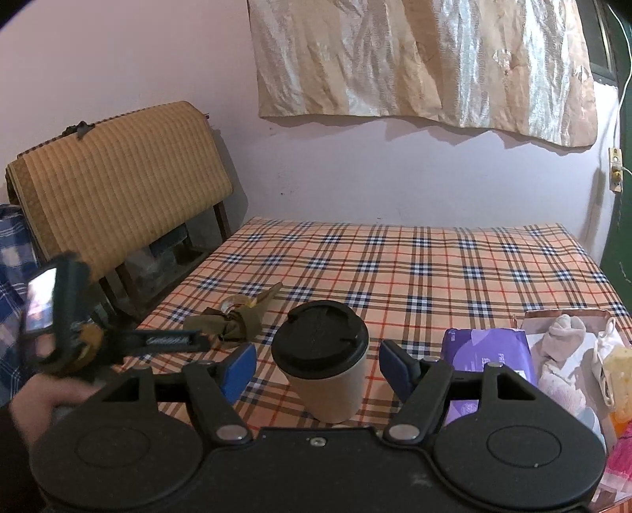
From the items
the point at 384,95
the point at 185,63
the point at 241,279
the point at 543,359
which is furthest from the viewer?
the point at 185,63

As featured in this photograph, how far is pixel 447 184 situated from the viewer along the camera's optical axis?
0.95 m

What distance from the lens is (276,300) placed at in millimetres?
487

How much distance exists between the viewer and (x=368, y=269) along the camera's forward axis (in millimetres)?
525

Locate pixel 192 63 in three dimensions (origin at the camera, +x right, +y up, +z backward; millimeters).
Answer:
(-555, 935, -945)

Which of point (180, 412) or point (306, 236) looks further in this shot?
point (306, 236)

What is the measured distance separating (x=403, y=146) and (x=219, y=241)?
0.96 meters

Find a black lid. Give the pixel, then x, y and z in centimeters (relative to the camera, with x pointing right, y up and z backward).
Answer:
[322, 363], at (0.2, -6.7, -22.2)

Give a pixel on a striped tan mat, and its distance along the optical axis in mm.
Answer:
(118, 190), 702 mm

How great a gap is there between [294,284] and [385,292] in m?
0.16

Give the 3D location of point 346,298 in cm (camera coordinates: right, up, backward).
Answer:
(4.4, -3.4, -46.8)

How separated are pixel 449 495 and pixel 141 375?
86 mm

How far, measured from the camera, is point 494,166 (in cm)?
84.5

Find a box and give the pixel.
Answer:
[568, 355]

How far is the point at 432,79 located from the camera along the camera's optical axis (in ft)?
2.46

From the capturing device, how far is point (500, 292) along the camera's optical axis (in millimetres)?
418

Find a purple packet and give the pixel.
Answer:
(488, 349)

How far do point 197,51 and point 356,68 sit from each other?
709 millimetres

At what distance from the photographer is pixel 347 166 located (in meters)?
1.05

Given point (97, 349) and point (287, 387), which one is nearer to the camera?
point (97, 349)

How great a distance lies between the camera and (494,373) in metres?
0.07

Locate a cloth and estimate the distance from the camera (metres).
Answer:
(233, 320), 0.404 metres
